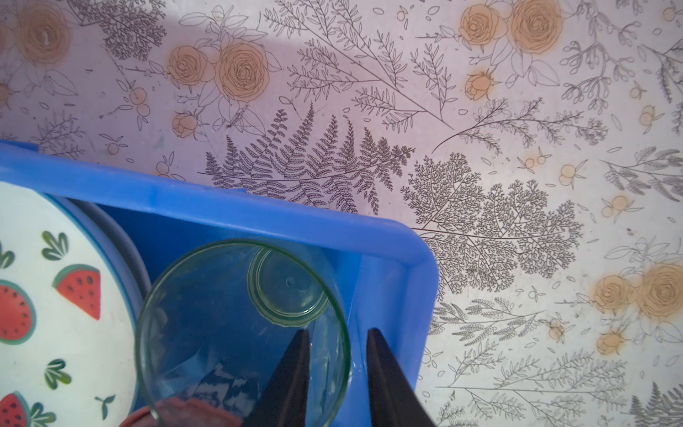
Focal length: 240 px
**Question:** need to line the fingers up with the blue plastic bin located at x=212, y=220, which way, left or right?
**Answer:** Left, that's it.

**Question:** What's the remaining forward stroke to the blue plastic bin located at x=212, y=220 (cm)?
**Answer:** It's 1.6 cm.

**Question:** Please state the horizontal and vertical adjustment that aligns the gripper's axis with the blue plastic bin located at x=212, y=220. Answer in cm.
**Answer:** You'd move 4.5 cm to the left and 4.4 cm up.

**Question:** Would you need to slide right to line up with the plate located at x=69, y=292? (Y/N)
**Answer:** N

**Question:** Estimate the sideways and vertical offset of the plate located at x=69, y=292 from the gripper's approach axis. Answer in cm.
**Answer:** In gripper coordinates, pointing the fingers straight at the plate located at x=69, y=292 calls for a shift of 16.8 cm to the left and 2.5 cm down.

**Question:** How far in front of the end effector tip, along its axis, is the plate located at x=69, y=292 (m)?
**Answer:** Something like 0.053 m.

